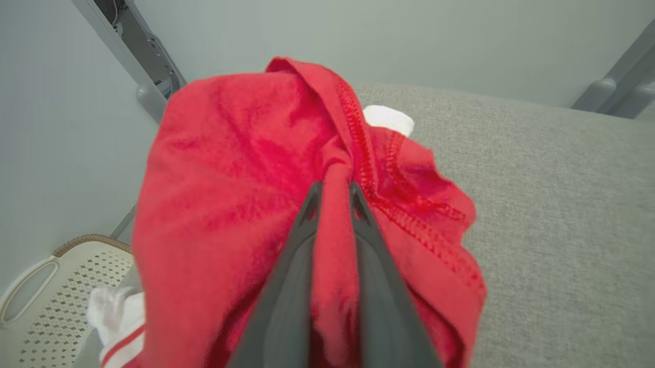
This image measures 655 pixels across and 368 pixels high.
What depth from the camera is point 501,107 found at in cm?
20.0

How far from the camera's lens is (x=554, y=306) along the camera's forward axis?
115mm

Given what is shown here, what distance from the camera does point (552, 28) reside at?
362 millimetres

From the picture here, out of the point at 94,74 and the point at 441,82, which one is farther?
the point at 441,82

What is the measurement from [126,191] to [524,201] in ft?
2.007

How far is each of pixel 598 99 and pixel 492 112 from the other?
1.365ft

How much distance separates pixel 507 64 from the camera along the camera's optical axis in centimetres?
42.6

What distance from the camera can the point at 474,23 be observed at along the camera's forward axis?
0.394 m

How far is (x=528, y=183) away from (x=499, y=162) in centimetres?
2.1

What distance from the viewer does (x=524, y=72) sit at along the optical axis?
0.426 meters

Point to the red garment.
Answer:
[230, 179]

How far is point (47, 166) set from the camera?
1.159 ft

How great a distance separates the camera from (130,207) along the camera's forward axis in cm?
49.7

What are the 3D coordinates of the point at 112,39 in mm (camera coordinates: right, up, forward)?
(-348, 221, 387)

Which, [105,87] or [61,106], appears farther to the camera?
[105,87]

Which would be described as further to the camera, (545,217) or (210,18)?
(210,18)

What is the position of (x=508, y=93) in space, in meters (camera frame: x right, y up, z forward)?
(0.342, 0.156, 0.463)

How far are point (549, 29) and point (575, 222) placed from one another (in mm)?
392
